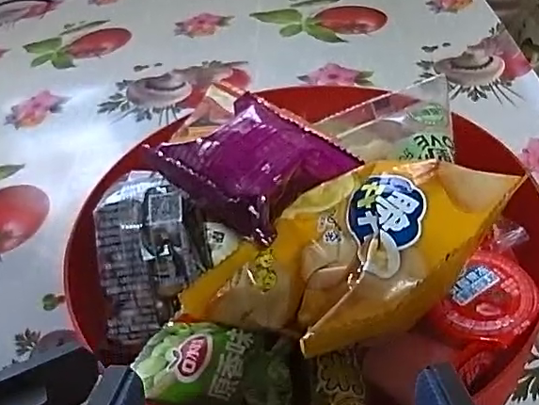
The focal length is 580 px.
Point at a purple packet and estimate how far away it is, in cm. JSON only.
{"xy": [250, 170], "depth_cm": 20.9}
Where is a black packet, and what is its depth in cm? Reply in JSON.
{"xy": [137, 264], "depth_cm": 23.5}
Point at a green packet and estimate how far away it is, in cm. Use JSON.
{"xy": [222, 367], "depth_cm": 19.9}
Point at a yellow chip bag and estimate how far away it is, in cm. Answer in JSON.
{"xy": [372, 245], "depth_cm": 18.5}
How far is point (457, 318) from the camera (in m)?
0.20
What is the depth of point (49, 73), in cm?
49.3
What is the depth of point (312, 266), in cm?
20.0
